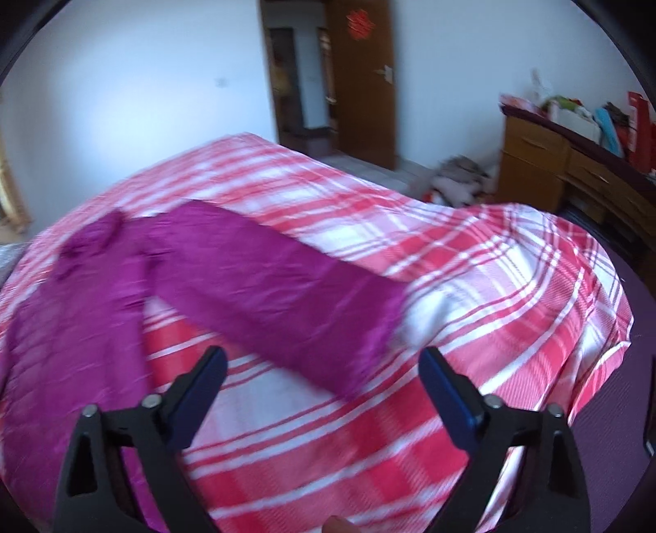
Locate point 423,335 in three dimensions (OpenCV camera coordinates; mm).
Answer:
(78, 43, 176)

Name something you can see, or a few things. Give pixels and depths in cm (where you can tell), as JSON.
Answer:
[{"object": "cluttered dresser", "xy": [574, 172]}, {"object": "wooden door", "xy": [365, 74], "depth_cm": 164.4}]

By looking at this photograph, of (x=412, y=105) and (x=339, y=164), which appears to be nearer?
(x=412, y=105)

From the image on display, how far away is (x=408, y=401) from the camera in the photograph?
0.467 ft

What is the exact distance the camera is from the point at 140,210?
482 millimetres

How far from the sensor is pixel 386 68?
1439mm

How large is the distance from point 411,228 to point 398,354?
177 mm

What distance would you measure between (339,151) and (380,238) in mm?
2760

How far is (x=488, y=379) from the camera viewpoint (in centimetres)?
13.8

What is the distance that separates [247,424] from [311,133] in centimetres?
396.5

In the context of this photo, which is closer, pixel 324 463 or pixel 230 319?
pixel 324 463

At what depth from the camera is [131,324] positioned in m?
0.199

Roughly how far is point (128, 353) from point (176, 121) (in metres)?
2.245

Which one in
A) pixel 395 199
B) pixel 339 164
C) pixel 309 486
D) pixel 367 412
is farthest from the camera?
pixel 339 164

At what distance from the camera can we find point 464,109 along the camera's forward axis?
1.187 m

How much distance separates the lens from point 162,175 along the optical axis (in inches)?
28.99

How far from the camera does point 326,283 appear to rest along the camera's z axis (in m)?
0.230

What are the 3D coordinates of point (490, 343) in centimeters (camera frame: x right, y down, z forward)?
(13.4, 5.0, 15.9)
